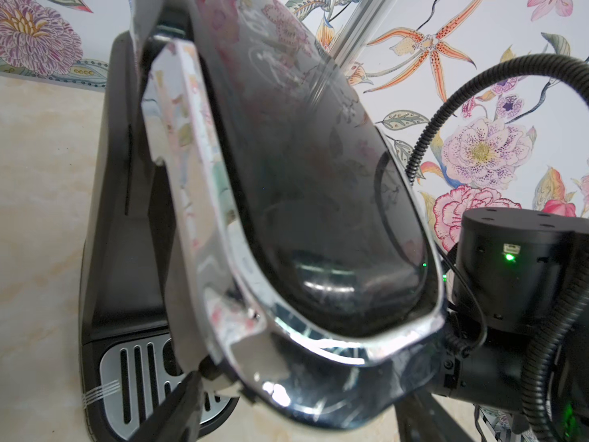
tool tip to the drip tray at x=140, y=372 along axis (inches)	2.9
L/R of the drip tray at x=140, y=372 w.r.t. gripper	left
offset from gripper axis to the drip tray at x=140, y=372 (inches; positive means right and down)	[-4.8, 3.6]
